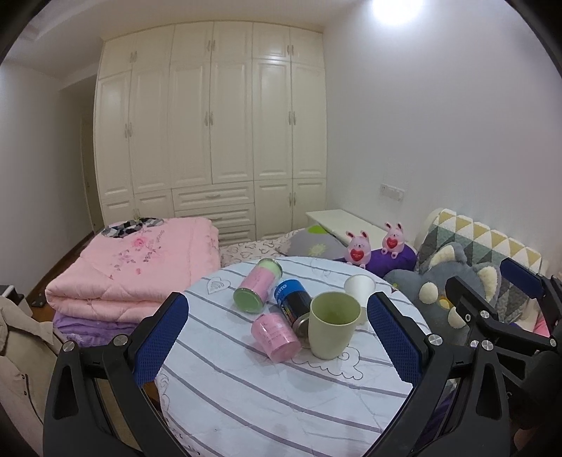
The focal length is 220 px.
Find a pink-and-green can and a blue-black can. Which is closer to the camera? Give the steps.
Pink-and-green can: at (258, 284), depth ≈ 42.8 cm
Blue-black can: at (294, 302), depth ≈ 38.1 cm
Depths: 38.1 < 42.8
Answer: blue-black can
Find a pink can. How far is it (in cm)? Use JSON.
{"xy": [275, 332], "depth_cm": 31.3}
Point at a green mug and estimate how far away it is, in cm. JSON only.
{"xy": [332, 325], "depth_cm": 26.9}
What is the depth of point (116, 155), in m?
1.53
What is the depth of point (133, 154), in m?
1.59
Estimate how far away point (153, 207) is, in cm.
181.7
